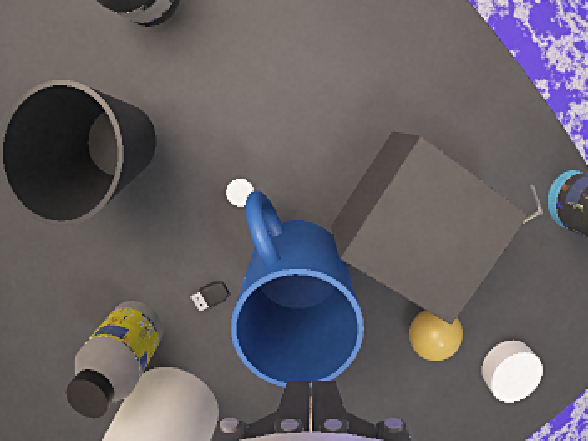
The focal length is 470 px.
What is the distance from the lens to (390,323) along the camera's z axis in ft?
1.209

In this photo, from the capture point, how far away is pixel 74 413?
0.394 meters

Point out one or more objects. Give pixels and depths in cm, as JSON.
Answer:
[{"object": "mug", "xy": [294, 306], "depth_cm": 36.1}, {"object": "plug", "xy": [211, 294], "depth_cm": 35.6}, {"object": "box", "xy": [425, 226], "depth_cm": 26.5}, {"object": "ball", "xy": [435, 336], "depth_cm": 32.7}, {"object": "cup", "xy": [72, 151], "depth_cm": 31.4}, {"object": "bottle", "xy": [114, 358], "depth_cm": 28.8}]

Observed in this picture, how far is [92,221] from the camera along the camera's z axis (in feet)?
1.154

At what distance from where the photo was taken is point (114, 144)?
0.335m

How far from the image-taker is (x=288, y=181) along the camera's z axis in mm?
344

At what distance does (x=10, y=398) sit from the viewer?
39.3cm

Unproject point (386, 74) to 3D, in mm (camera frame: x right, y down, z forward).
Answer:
(66, -107, 326)

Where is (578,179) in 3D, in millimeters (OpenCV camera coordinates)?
(217, -36, 312)

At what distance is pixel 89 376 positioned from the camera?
0.266 meters

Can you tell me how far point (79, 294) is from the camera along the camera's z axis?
0.366 meters
